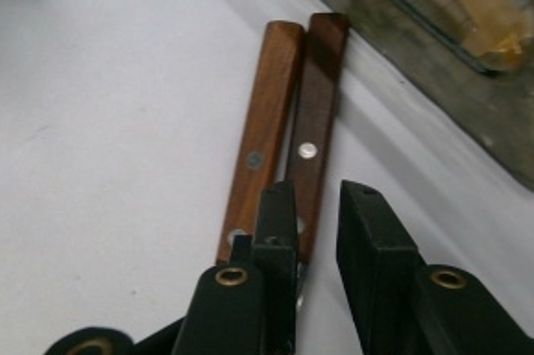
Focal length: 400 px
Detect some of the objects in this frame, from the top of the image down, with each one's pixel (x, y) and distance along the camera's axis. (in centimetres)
- wooden handle knife: [326, 39], 15.1 cm
- wooden handle knife: [272, 91], 14.6 cm

